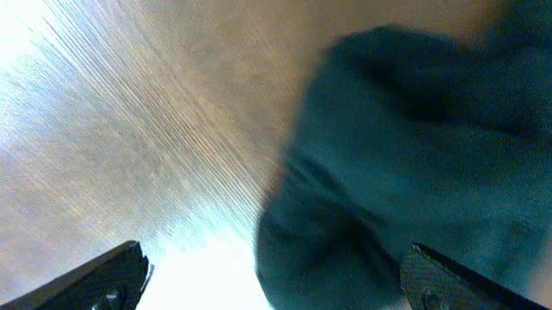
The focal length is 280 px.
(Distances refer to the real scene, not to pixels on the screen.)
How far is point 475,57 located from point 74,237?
0.847 ft

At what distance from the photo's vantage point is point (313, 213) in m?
0.171

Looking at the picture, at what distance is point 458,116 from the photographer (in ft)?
0.512

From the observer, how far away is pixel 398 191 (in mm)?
157

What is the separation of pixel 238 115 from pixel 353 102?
0.206 feet

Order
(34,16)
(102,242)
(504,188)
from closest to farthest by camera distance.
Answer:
(34,16) → (504,188) → (102,242)

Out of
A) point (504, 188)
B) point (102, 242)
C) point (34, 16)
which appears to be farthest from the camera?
point (102, 242)

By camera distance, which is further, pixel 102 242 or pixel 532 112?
pixel 102 242

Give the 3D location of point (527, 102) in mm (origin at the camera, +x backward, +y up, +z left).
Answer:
(-150, 28, -137)

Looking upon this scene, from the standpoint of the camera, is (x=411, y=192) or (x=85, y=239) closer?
(x=411, y=192)

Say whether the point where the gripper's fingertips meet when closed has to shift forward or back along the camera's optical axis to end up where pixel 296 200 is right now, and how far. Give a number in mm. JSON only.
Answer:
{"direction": "forward", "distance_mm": 75}

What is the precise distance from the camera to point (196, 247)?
183 millimetres

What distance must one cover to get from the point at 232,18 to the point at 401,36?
8.9 centimetres

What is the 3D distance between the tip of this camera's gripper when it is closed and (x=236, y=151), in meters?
0.081

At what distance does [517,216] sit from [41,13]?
0.287 meters

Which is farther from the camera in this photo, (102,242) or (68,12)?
(102,242)

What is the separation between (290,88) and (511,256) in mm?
182

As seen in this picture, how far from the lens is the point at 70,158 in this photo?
0.161m

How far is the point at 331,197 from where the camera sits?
6.62 inches

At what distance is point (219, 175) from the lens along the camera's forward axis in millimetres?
168

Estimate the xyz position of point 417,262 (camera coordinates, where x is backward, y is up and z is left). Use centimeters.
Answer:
(-8.7, -3.4, -4.5)

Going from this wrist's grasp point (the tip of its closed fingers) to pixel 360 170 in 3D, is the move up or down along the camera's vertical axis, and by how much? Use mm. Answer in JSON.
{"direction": "up", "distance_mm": 26}

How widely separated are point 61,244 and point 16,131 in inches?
2.95

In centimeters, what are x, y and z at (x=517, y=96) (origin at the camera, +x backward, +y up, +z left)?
(-15.0, 3.1, -13.2)

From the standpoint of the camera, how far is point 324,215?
172 mm

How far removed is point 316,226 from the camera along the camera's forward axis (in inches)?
6.79

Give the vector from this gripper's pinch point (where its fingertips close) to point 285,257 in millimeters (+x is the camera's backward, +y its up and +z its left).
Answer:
(-81, -30, -7)
